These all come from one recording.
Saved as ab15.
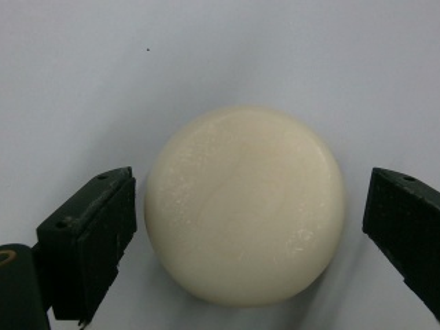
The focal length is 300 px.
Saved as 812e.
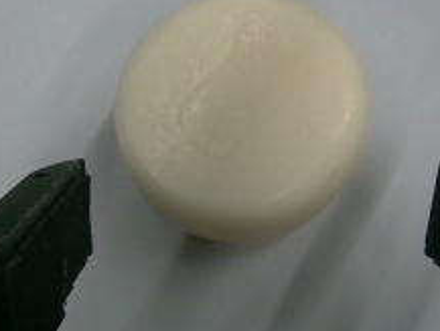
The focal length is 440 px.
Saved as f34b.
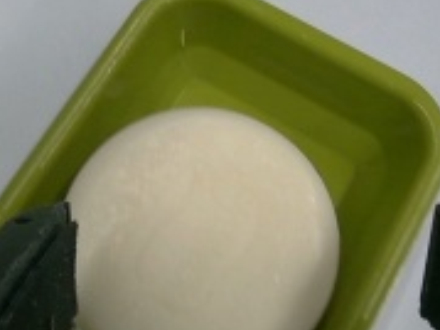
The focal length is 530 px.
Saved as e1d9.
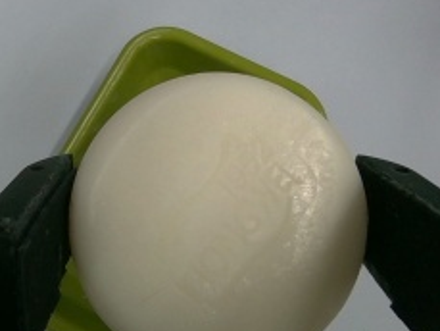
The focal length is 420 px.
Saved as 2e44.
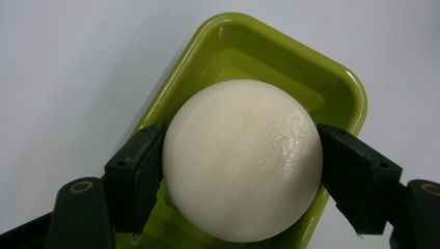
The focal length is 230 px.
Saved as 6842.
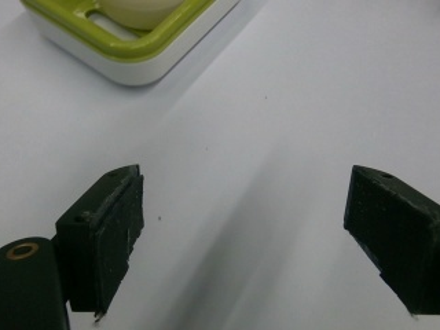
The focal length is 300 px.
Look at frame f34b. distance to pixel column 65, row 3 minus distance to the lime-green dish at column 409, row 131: 0.041 m
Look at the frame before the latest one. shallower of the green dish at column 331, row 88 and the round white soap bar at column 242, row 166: the round white soap bar
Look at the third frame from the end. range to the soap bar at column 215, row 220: 0.080 m
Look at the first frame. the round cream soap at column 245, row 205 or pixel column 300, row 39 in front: the round cream soap at column 245, row 205
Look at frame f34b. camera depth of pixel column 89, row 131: 0.143 m
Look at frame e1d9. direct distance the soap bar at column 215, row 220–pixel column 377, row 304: 0.145 m
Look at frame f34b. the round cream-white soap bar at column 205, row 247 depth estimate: 0.121 m
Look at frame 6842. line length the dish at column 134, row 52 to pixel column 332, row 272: 0.147 m
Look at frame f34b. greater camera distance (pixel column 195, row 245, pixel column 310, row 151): pixel column 310, row 151
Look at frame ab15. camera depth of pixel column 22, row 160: 0.136 m
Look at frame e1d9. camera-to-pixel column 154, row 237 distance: 0.079 m
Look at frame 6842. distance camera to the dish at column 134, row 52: 0.145 m
